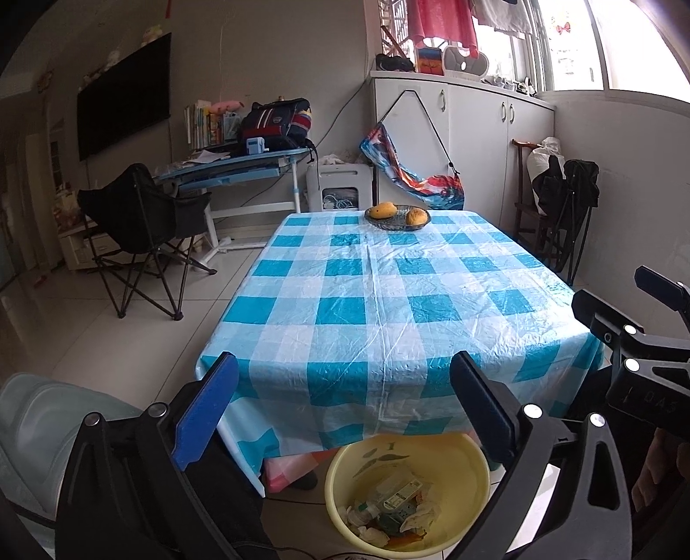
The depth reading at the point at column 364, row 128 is 140 centimetres.
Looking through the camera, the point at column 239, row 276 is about 130 centimetres away.
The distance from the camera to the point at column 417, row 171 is 132 centimetres.
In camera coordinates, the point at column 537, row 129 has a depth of 112 centimetres.
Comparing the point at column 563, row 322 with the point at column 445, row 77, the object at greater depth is the point at column 445, row 77.
